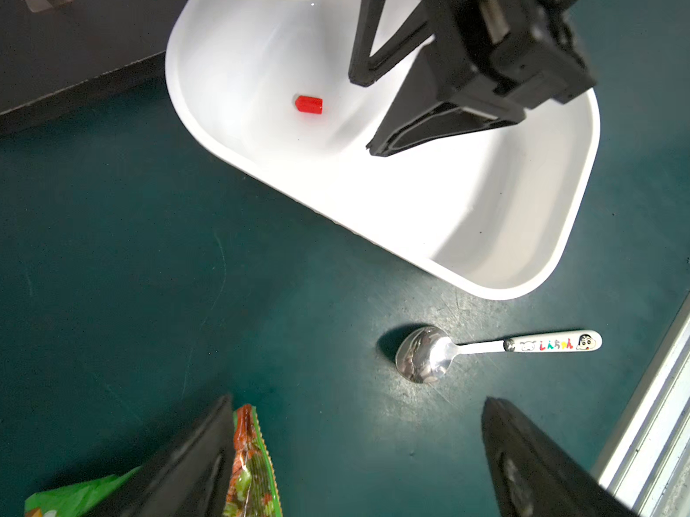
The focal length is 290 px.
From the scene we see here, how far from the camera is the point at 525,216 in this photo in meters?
0.199

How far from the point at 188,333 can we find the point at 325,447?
0.118 meters

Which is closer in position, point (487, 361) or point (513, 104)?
point (513, 104)

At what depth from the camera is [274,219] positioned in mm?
213

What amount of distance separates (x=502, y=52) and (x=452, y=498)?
10.47 inches

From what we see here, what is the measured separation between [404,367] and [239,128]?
19.1cm

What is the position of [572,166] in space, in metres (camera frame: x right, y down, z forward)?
(0.147, -0.056, 0.179)

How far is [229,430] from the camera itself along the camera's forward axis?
0.096 m

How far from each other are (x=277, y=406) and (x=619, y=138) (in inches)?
14.38

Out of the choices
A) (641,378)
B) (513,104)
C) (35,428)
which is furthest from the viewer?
(641,378)

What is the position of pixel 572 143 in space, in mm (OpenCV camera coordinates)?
(152, -72, 185)

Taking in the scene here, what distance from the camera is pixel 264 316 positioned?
0.209 m

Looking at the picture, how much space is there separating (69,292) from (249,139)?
5.68 inches

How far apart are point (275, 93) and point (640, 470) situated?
0.416m

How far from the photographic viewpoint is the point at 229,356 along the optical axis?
205 millimetres

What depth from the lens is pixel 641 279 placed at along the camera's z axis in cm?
25.3

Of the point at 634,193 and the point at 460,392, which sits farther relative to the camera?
the point at 634,193

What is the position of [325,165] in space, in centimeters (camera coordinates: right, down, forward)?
(-1.4, -6.4, 21.6)

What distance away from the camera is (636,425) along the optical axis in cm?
24.4

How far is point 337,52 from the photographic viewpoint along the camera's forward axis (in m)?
0.220

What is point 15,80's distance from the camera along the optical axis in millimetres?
178

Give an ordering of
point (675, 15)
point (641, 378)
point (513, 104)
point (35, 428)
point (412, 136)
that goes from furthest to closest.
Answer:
point (675, 15) > point (641, 378) > point (35, 428) > point (412, 136) > point (513, 104)
